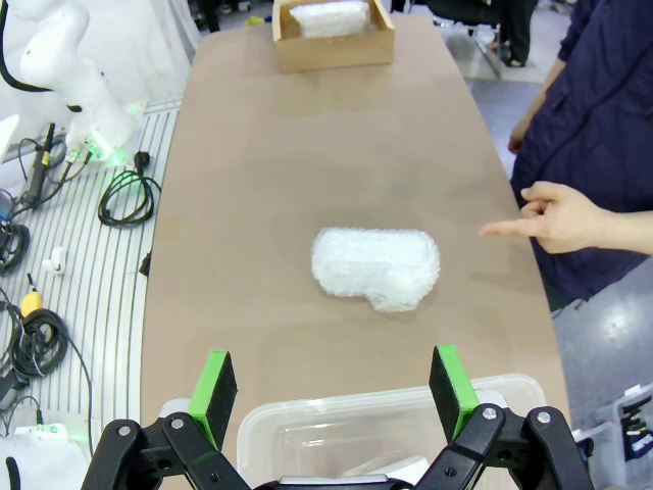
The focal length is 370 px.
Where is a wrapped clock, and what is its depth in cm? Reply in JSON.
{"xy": [373, 267], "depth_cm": 43.7}
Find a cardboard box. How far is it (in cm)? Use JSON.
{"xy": [332, 49], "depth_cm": 67.1}
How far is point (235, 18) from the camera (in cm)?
236.0
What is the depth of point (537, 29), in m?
2.311
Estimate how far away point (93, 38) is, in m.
1.410
